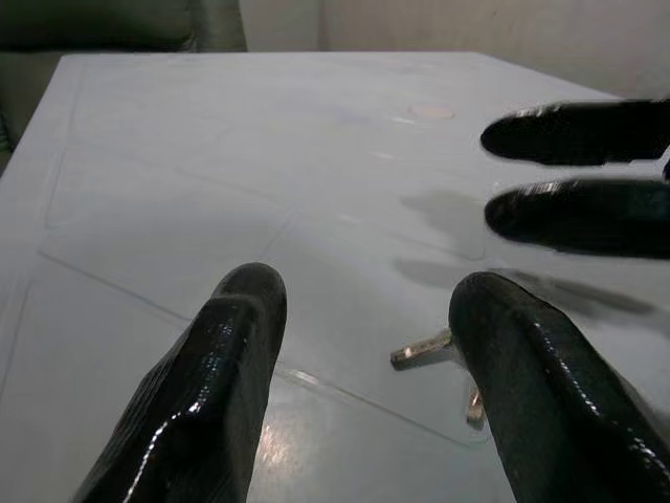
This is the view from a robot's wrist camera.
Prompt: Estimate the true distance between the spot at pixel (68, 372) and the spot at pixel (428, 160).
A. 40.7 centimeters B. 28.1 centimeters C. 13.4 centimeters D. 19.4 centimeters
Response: B

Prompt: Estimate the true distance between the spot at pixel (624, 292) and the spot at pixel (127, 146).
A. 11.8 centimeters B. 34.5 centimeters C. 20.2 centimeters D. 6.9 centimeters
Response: B

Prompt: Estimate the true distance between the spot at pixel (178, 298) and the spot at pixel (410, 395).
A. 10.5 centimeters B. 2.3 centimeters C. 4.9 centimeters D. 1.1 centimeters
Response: A

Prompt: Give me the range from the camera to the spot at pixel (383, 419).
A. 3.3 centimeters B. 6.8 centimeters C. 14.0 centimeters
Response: C

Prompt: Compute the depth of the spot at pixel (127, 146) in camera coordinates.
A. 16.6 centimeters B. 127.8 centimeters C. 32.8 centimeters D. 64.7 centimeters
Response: C

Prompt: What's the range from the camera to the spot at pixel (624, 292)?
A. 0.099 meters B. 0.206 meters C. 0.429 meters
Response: B

